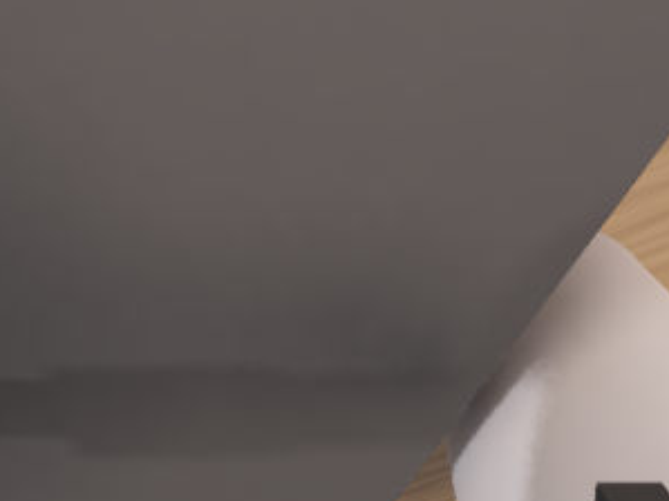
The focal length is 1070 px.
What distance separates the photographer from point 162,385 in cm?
14.6

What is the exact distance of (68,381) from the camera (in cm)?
14.3

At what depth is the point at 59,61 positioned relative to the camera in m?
0.119

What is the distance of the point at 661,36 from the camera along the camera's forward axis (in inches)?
5.07

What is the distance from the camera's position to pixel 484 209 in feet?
0.452

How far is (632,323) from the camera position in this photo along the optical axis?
191 millimetres

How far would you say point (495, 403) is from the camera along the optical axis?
18.9 centimetres

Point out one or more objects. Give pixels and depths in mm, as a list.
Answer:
- box [99,135]: 125 mm

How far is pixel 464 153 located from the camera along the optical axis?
13.3 cm
